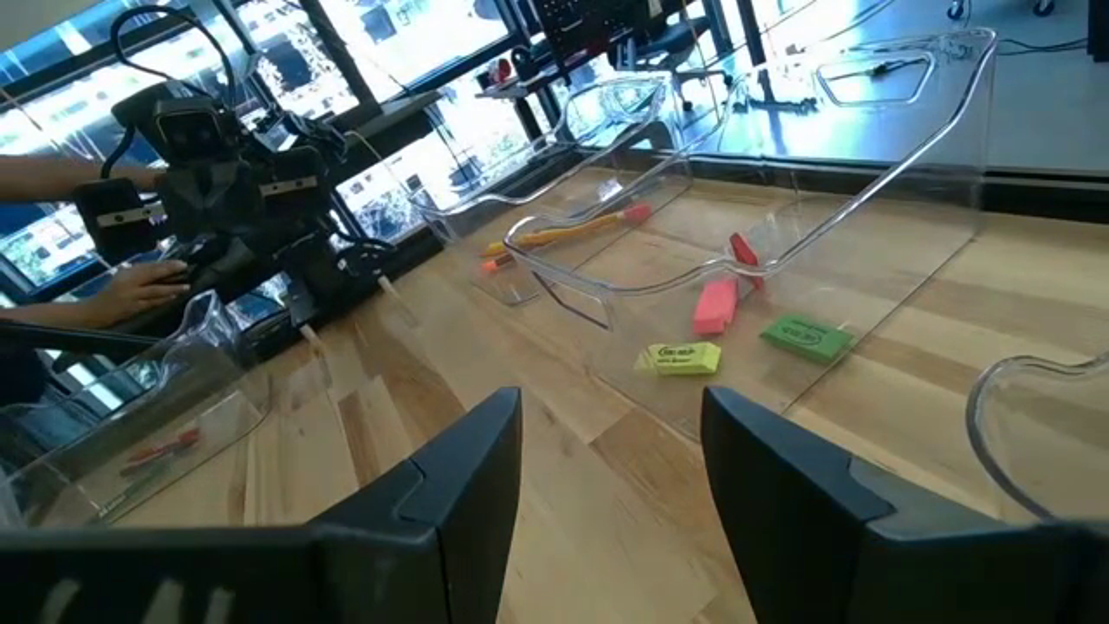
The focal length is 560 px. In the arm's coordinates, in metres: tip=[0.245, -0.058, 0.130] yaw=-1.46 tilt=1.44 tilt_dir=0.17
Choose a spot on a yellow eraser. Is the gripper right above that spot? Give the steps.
Yellow eraser: pixel (664, 357)
Where the gripper would land: below the picture
Offset right in the picture ≈ -0.004 m
Offset up in the picture ≈ 0.205 m
Picture right, in the arm's axes = (cos(yaw), sin(yaw)) = (cos(-1.46), sin(-1.46)) = (0.111, -0.994)
Picture up, in the arm's axes = (-sin(yaw), cos(yaw)) = (0.994, 0.111)
Move = offset right × picture right + offset up × picture up = -0.004 × (0.111, -0.994) + 0.205 × (0.994, 0.111) = (0.203, 0.027) m
New position = tip + move = (0.245, -0.058) + (0.203, 0.027) = (0.448, -0.031) m
Length of the move = √(0.203² + 0.027²) = 0.205 m
Lined up (within 0.02 m)? 0.205 ≥ 0.02, so no
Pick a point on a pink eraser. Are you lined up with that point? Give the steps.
Pink eraser: pixel (718, 302)
Where the gripper would land: below the picture
Offset right in the picture ≈ 0.040 m
Offset up in the picture ≈ 0.247 m
Picture right, in the arm's axes = (cos(yaw), sin(yaw)) = (cos(-1.46), sin(-1.46)) = (0.111, -0.994)
Picture up, in the arm's axes = (-sin(yaw), cos(yaw)) = (0.994, 0.111)
Move = offset right × picture right + offset up × picture up = 0.040 × (0.111, -0.994) + 0.247 × (0.994, 0.111) = (0.250, -0.012) m
New position = tip + move = (0.245, -0.058) + (0.250, -0.012) = (0.495, -0.070) m
Length of the move = √(0.250² + (-0.012)²) = 0.250 m
Lined up (within 0.02 m)? 0.250 ≥ 0.02, so no
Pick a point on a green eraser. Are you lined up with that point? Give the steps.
Green eraser: pixel (794, 335)
Where the gripper would land: below the picture
Offset right in the picture ≈ 0.071 m
Offset up in the picture ≈ 0.191 m
Picture right, in the arm's axes = (cos(yaw), sin(yaw)) = (cos(-1.46), sin(-1.46)) = (0.111, -0.994)
Picture up, in the arm's axes = (-sin(yaw), cos(yaw)) = (0.994, 0.111)
Move = offset right × picture right + offset up × picture up = 0.071 × (0.111, -0.994) + 0.191 × (0.994, 0.111) = (0.198, -0.049) m
New position = tip + move = (0.245, -0.058) + (0.198, -0.049) = (0.443, -0.107) m
Length of the move = √(0.198² + (-0.049)²) = 0.204 m
Lined up (within 0.02 m)? 0.204 ≥ 0.02, so no
